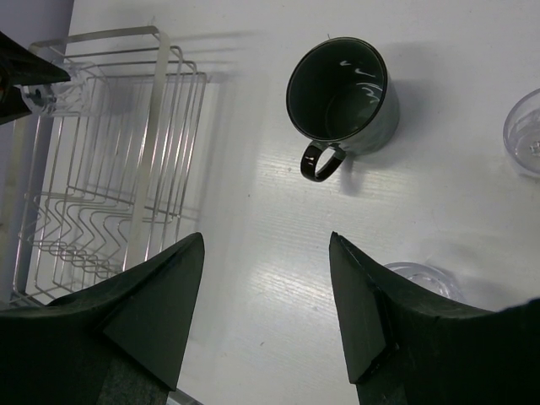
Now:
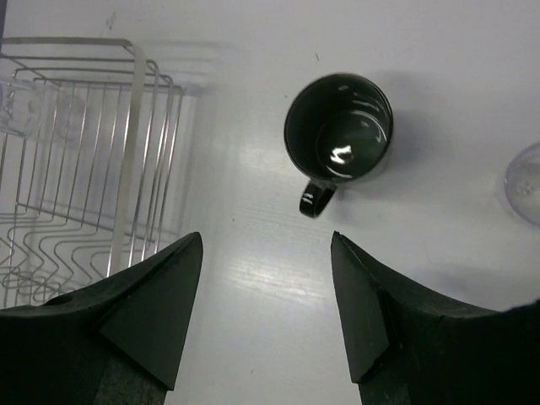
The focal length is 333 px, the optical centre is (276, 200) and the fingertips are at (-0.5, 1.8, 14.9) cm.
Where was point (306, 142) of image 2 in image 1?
[313, 113]
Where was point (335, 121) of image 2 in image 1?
[344, 94]
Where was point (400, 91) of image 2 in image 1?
[409, 62]
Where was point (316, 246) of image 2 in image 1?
[326, 218]
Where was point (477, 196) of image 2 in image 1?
[486, 159]
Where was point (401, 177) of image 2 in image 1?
[409, 145]
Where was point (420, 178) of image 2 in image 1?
[427, 145]
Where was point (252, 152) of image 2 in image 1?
[269, 131]
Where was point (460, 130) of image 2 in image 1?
[467, 94]
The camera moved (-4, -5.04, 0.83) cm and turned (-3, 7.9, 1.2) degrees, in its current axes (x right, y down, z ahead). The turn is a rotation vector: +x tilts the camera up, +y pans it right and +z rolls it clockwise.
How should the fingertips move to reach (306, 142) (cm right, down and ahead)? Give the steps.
Match in image 1: (313, 113)
Lens distortion: small
With the camera's turn undone = (313, 113) rotated by (3, -7.9, -1.2) degrees = (265, 94)
Shift in y = 94 − 142 = -48 px
Pixels from centre = 94 − 200 = -106 px
Depth = (focal length × move down − pixels from centre × move ahead) / shift = (333 × (-5.04) − (-106) × 0.83) / (-48) = (-1678.32 − (-87.98)) / (-48) = -1590.34 / (-48) = 33.1 cm
Right of the camera = (x − centre x) × depth / focal length = (306 − 276) × 33.1 / 333 = 3.0 cm
Down from the camera = (y − centre y) × depth / focal length = (142 − 200) × 33.1 / 333 = -5.8 cm
From the fingertips = (right, down, depth) − fingertips = (3.0, -5.8, 33.1) − (-0.5, 1.8, 14.9) = (3.5, -7.6, 18.2) cm
Between the fingers? no
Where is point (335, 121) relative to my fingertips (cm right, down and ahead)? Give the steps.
Match in image 1: (344, 94)
Lens distortion: small
With the camera's turn undone = (344, 94) rotated by (3, -7.9, -1.2) degrees = (296, 76)
Shift in y = 76 − 121 = -45 px
Pixels from centre = 76 − 200 = -124 px
Depth = (focal length × move down − pixels from centre × move ahead) / shift = (333 × (-5.04) − (-124) × 0.83) / (-45) = (-1678.32 − (-102.92)) / (-45) = -1575.4 / (-45) = 35.0 cm
Right of the camera = (x − centre x) × depth / focal length = (335 − 276) × 35.0 / 333 = 6.2 cm
Down from the camera = (y − centre y) × depth / focal length = (121 − 200) × 35.0 / 333 = -8.3 cm
From the fingertips = (right, down, depth) − fingertips = (6.2, -8.3, 35.0) − (-0.5, 1.8, 14.9) = (6.7, -10.1, 20.1) cm
Between the fingers? no
